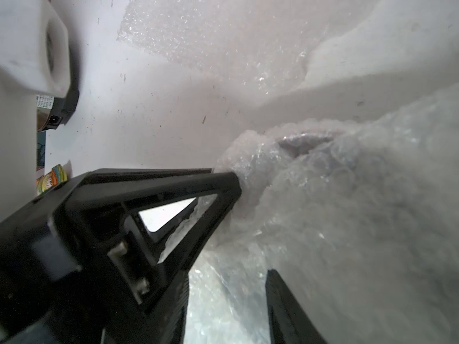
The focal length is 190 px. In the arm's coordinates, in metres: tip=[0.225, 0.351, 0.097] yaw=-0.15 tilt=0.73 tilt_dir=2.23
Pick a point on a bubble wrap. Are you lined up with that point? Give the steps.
Bubble wrap: pixel (248, 42)
Going straight down, the gripper lands at: (278, 237)
Offset right in the image ≈ -0.026 m
Offset up in the image ≈ 0.160 m
Image right, in the arm's axes = (cos(yaw), sin(yaw)) = (cos(-0.15), sin(-0.15)) = (0.989, -0.149)
Image up, in the arm's axes = (-sin(yaw), cos(yaw)) = (0.149, 0.989)
Move = offset right × image right + offset up × image up = -0.026 × (0.989, -0.149) + 0.160 × (0.149, 0.989) = (-0.002, 0.162) m
New position = tip + move = (0.225, 0.351) + (-0.002, 0.162) = (0.223, 0.513) m
Distance to move = √((-0.002)² + 0.162²) = 0.162 m
Lined up (within 0.02 m)? 0.162 ≥ 0.02, so no
